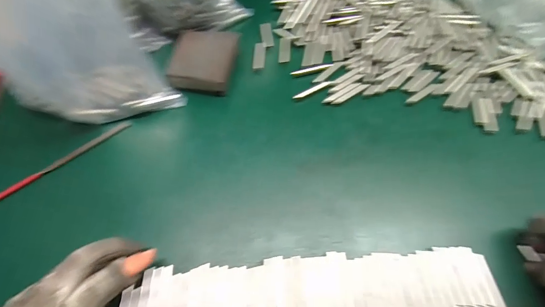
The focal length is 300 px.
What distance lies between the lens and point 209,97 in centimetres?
36.0

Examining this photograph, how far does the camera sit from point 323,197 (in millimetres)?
296

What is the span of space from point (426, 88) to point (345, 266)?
0.24 m

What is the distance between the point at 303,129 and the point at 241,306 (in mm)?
189

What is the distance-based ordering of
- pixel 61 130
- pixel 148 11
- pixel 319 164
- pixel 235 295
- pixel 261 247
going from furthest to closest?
pixel 148 11
pixel 61 130
pixel 319 164
pixel 261 247
pixel 235 295

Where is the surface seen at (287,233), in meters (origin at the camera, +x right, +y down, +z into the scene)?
(0.014, 0.075, 0.278)

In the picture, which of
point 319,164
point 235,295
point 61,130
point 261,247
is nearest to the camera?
point 235,295

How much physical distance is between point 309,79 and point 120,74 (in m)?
0.22

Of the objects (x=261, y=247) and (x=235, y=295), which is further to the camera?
(x=261, y=247)

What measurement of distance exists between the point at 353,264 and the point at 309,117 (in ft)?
0.54

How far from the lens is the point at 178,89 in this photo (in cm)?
35.1

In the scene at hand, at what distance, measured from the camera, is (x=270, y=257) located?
0.26 meters

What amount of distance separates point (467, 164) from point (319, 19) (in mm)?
262

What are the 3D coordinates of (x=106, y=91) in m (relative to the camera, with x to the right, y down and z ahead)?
(-0.184, -0.069, 0.327)

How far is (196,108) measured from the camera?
35.4 centimetres

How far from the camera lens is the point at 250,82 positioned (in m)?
0.37

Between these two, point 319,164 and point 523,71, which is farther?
point 523,71

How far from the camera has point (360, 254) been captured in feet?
0.86

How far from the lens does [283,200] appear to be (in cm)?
29.4

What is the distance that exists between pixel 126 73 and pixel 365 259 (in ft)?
1.03

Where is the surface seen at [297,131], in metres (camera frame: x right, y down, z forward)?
(0.028, -0.024, 0.334)

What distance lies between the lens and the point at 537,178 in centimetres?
31.8
